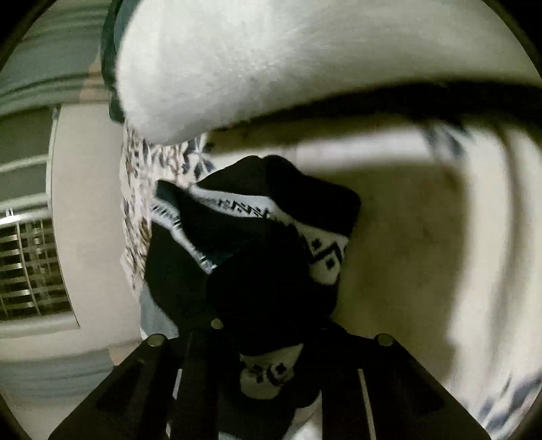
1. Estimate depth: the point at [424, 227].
75 millimeters
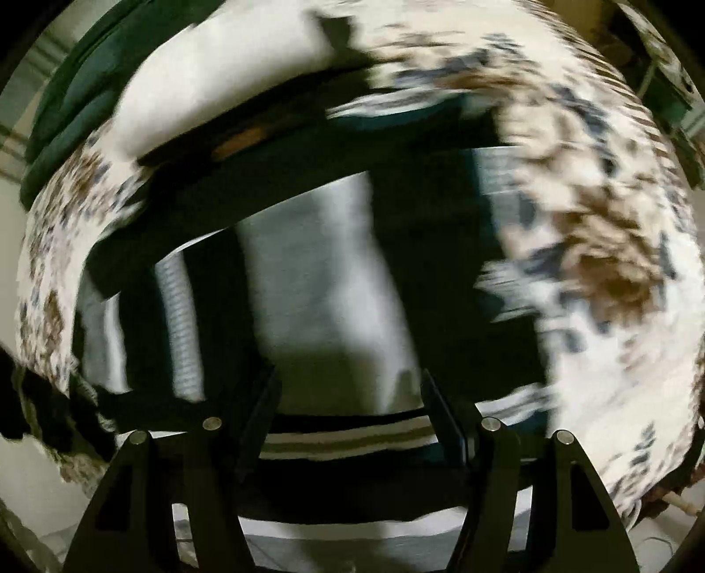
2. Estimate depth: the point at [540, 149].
179 millimeters
